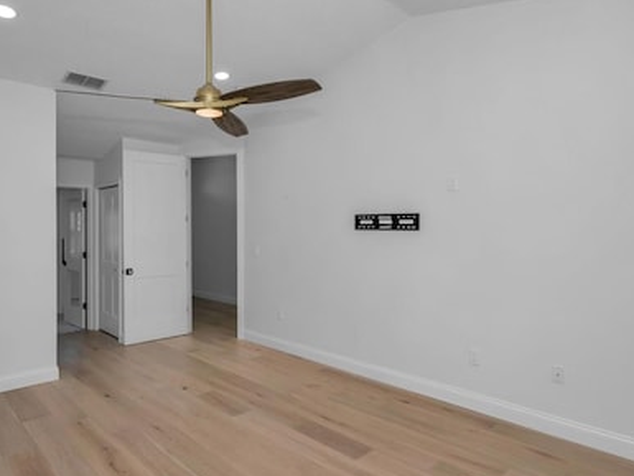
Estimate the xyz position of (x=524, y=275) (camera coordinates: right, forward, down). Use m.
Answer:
(1.59, 3.32, 0.29)

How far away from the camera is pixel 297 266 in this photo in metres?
5.13

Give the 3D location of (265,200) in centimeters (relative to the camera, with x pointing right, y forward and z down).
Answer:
(-63, 551, -47)

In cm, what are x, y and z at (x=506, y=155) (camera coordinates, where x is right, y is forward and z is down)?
(149, 341, -64)

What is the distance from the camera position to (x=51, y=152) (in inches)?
173

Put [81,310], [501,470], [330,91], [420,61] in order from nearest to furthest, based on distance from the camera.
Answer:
[501,470] → [420,61] → [330,91] → [81,310]

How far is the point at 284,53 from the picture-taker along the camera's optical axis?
4.25 metres

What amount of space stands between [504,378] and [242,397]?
2.22 metres

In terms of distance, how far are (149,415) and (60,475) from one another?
2.86 feet

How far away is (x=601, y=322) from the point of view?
9.76 feet

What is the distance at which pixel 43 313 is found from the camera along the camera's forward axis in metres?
4.38

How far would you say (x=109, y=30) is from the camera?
3.54m

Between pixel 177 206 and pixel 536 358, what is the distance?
4743 mm

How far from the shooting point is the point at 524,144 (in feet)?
10.9

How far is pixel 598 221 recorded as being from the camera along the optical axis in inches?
117

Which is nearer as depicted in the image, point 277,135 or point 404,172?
point 404,172

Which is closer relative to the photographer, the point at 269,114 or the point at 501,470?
the point at 501,470

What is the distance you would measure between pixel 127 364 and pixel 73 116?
9.33 ft

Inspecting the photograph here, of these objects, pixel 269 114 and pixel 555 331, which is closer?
pixel 555 331

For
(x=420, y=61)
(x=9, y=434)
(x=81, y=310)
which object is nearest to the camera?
(x=9, y=434)

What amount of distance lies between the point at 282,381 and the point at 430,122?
2.81 metres

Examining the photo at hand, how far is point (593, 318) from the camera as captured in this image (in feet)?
9.87
